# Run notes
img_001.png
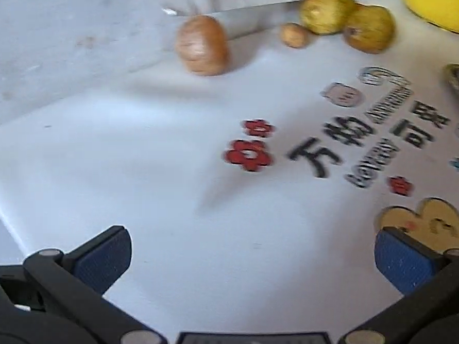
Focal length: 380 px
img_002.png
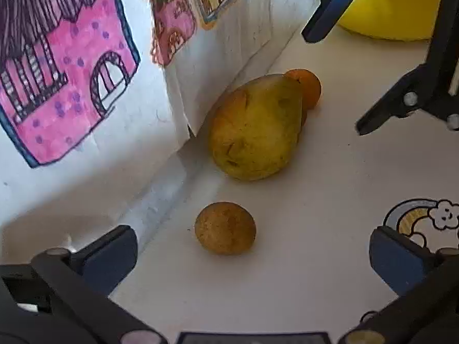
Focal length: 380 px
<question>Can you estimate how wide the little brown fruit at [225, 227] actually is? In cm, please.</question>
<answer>3.0 centimetres.</answer>
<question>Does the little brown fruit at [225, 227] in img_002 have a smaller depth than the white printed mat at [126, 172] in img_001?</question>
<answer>Yes.</answer>
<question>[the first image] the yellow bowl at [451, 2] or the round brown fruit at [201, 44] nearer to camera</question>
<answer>The round brown fruit.</answer>
